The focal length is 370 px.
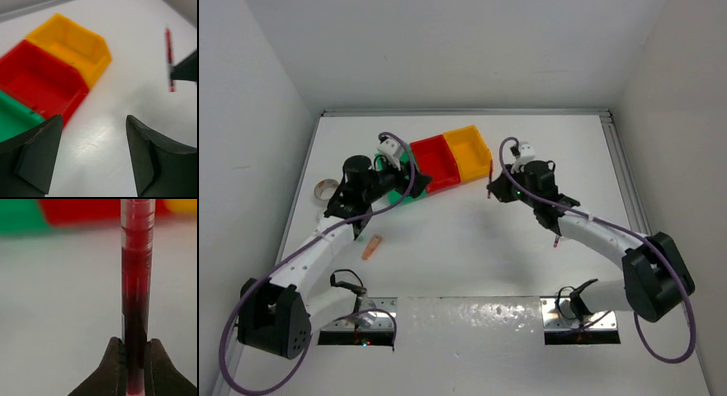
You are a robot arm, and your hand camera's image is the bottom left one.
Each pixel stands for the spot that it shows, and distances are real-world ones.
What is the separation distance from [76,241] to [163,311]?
0.12 meters

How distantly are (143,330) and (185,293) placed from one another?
178 mm

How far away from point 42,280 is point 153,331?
13.3cm

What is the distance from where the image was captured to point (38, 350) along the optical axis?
0.36m

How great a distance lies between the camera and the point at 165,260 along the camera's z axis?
315mm

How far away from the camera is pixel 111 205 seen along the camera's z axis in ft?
1.01

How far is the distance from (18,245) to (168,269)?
0.576 ft

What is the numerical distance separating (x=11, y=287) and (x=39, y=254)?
0.149ft

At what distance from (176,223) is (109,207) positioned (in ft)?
0.20

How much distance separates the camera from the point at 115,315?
0.33m

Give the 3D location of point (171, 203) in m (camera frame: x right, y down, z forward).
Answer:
(0.057, -0.074, 0.283)

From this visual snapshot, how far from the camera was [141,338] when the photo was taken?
131mm

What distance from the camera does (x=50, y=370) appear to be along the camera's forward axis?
0.35 meters

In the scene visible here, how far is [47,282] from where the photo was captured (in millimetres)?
375

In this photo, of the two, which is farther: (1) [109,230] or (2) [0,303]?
(2) [0,303]

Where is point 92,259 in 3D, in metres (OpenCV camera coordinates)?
(-0.006, -0.036, 0.354)

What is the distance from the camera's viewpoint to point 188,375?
282 mm

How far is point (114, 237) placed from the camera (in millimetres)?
347

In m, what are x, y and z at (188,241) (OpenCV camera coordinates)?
(0.077, -0.047, 0.307)
